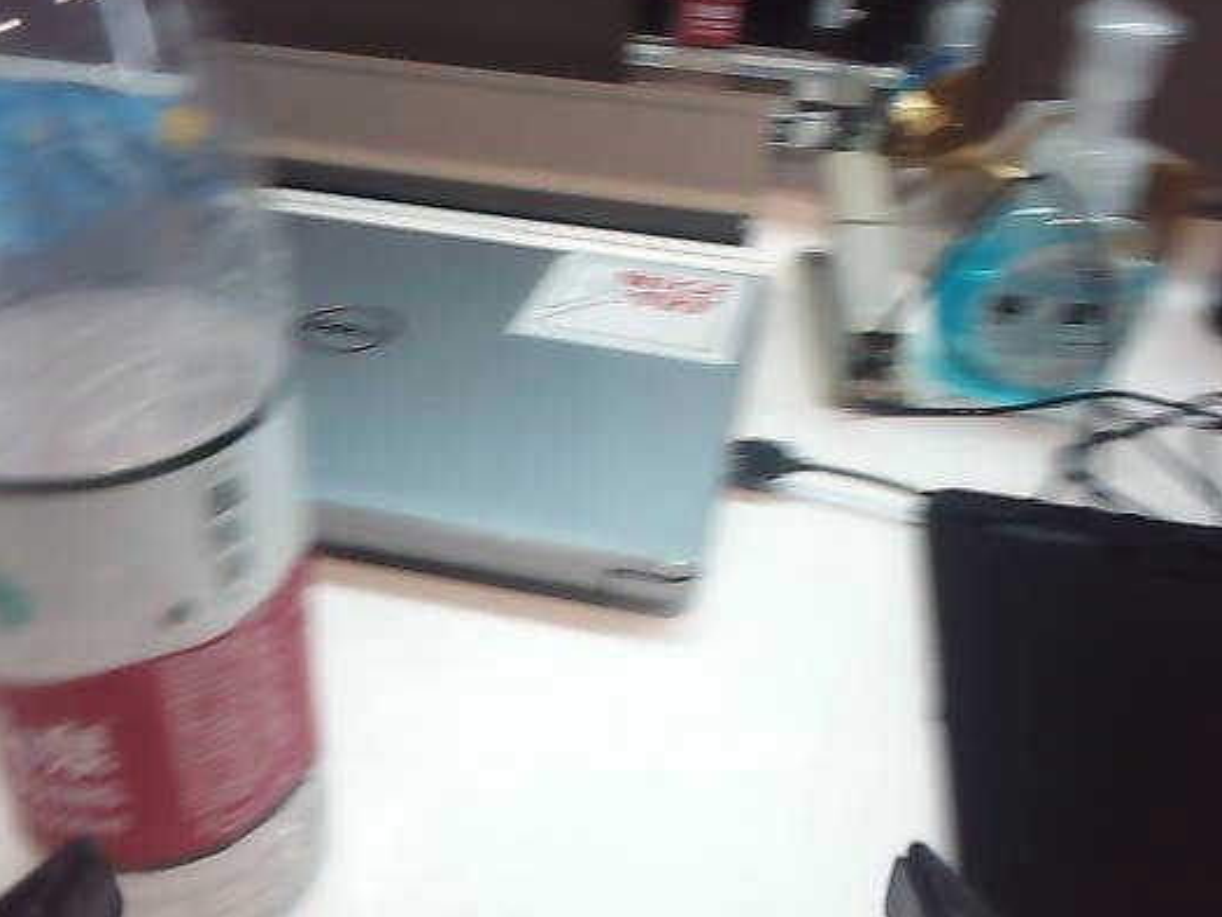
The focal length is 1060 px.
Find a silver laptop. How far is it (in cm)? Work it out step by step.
Pixel: (525, 383)
Opposite edges: (302, 377), (725, 434)
Size in pixels = √((725 - 302)² + (434 - 377)²) = 427 px
True size ≈ 15.5 cm
Distance = focal length × true size / size in pixels = 1060 × 15.5 / 427 = 38.5 cm
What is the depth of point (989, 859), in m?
0.252
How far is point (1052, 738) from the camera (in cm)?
28.5
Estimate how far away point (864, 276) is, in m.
0.445
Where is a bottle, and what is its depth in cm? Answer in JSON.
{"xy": [73, 390], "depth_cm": 14.4}
